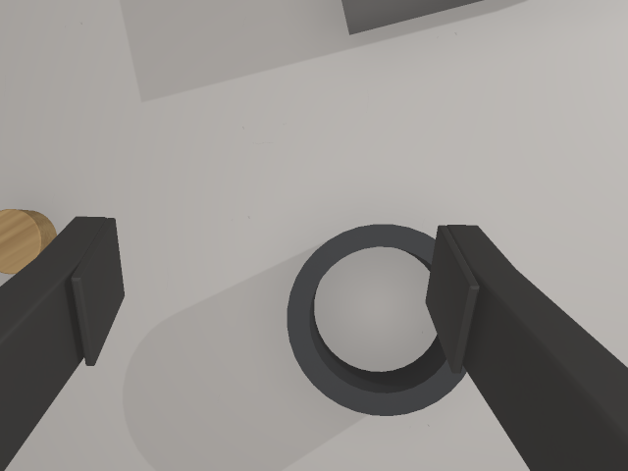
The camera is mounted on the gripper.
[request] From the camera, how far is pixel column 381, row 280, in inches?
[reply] 13.9 inches
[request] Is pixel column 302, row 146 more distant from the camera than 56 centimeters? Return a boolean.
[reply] False
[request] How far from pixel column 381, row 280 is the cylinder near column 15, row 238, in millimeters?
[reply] 223 millimeters
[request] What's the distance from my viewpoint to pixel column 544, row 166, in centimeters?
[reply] 34.7 centimeters
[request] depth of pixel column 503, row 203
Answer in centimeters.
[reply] 34.8 centimeters
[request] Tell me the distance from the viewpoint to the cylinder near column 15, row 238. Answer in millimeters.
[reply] 342 millimeters
